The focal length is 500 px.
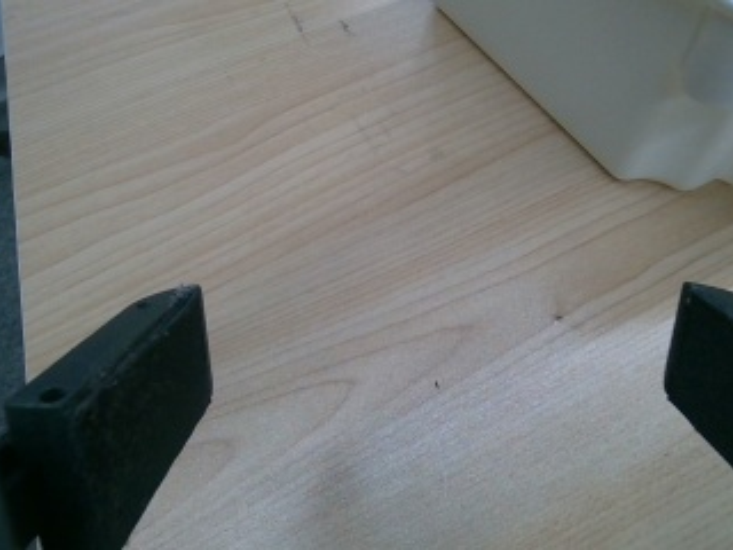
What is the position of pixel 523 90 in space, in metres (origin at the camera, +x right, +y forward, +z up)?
(0.068, 0.212, 0.080)

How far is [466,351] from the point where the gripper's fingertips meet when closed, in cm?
5.0

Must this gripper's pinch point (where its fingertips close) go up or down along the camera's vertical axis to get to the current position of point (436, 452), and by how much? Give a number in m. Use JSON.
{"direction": "down", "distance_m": 0.044}

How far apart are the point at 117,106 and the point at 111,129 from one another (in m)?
0.016

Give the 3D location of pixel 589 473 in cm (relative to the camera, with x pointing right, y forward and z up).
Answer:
(6.1, 13.4, -5.4)

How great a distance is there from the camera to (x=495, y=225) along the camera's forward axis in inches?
7.06

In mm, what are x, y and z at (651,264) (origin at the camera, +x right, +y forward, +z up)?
(96, 163, 3)

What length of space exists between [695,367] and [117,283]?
0.184 metres

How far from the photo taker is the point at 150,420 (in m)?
0.077

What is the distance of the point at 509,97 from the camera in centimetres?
21.1

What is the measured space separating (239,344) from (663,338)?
0.136 metres

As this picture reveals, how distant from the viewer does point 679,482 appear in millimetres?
129

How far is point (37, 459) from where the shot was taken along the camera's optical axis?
2.40 inches

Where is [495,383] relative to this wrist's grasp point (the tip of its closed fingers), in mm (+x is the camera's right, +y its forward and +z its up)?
(26, 37, -26)

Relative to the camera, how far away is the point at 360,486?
5.56 inches

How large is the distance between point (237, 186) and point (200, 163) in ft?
0.078

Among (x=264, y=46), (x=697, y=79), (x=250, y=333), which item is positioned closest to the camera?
(x=697, y=79)

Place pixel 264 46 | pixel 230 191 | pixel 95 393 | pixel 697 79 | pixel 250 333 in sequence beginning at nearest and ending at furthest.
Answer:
1. pixel 95 393
2. pixel 697 79
3. pixel 250 333
4. pixel 230 191
5. pixel 264 46

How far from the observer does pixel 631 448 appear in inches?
5.33

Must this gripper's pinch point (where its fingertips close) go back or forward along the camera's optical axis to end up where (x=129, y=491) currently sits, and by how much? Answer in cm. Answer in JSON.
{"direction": "back", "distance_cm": 4.2}

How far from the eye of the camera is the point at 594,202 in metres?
0.178

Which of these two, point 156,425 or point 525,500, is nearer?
point 156,425

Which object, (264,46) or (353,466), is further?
(264,46)

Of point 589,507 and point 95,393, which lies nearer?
point 95,393

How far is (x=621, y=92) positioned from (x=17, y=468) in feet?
0.572

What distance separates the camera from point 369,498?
13.9 cm

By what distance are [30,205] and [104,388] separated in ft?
0.626
